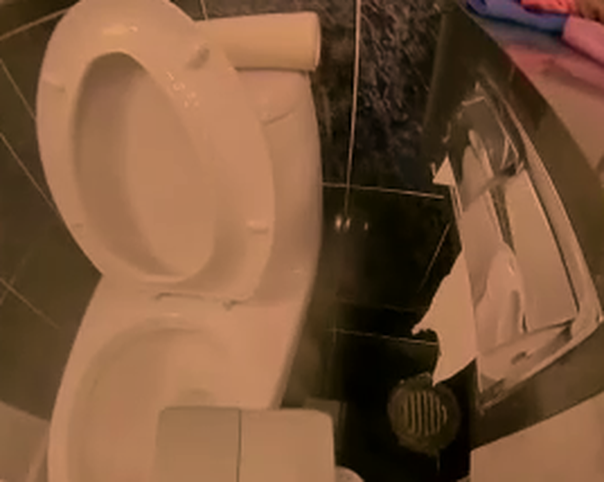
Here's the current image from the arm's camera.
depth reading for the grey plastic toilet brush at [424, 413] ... 79.9 centimetres
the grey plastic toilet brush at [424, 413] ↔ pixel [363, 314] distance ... 33.0 centimetres
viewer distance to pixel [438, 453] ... 73.0 centimetres
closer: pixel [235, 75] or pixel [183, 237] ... pixel [235, 75]
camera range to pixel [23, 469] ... 54.0 centimetres
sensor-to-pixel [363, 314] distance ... 99.8 centimetres
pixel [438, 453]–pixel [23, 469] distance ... 106.7 centimetres
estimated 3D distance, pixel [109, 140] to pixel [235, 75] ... 21.0 centimetres
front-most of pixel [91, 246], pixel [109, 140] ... pixel [109, 140]
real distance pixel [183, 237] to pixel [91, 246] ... 16.3 centimetres
